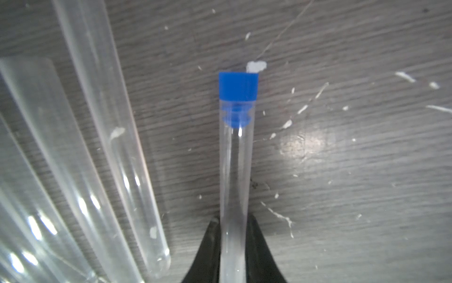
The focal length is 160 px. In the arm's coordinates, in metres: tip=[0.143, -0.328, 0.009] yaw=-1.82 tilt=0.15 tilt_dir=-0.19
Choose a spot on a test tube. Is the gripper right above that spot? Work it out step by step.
Test tube: at (79, 30)
Spot straight below the gripper: (228, 224)
Gap right in the image ≈ -0.062 m
Gap up in the image ≈ 0.097 m
Image right, in the arm's axes = (cos(yaw), sin(yaw)) = (cos(-1.82), sin(-1.82)) = (-0.247, -0.969)
Image up, in the arm's axes = (-sin(yaw), cos(yaw)) = (0.969, -0.247)
Move = gap right · image right + gap up · image up = -0.062 · (-0.247, -0.969) + 0.097 · (0.969, -0.247) = (0.109, 0.036) m
New position = tip + move = (0.143, -0.328) + (0.109, 0.036) = (0.252, -0.292) m
Distance to move = √(0.109² + 0.036²) = 0.115 m
Lined up (within 0.02 m)? 0.115 ≥ 0.02, so no
